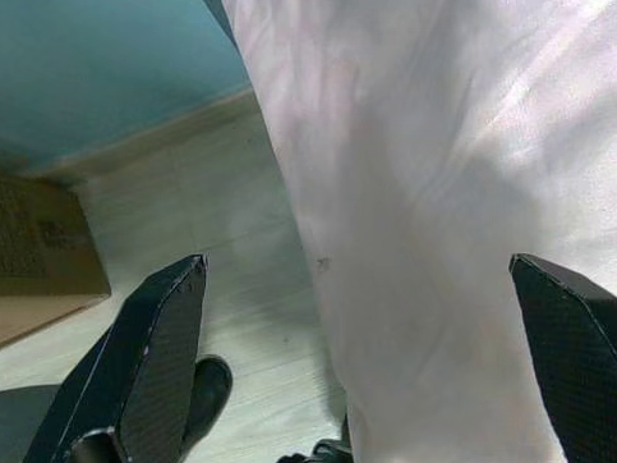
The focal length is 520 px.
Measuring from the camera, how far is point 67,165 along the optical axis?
29.03 inches

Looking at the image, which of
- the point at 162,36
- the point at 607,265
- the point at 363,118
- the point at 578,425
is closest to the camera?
the point at 578,425

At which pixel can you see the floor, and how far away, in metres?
(211, 224), 0.745 metres

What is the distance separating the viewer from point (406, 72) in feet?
0.627

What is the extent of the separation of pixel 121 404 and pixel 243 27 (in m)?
0.233

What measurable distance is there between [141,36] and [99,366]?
0.521m

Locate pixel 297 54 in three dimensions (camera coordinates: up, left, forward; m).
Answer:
(0.087, 0.006, 0.249)

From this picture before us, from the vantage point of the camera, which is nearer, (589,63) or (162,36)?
(589,63)

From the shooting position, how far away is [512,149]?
5.97 inches

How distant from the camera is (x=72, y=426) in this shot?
0.225 feet

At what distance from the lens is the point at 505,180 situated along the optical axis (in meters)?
0.151

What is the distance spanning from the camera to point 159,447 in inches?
3.31

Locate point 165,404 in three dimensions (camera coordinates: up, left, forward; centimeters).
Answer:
(-2.9, 2.4, 8.7)

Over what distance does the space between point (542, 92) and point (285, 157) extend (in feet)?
0.405

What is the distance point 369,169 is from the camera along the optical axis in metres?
0.203

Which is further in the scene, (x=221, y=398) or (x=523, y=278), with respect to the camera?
(x=221, y=398)

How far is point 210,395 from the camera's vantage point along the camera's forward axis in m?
0.689

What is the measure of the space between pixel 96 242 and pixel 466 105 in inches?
28.35
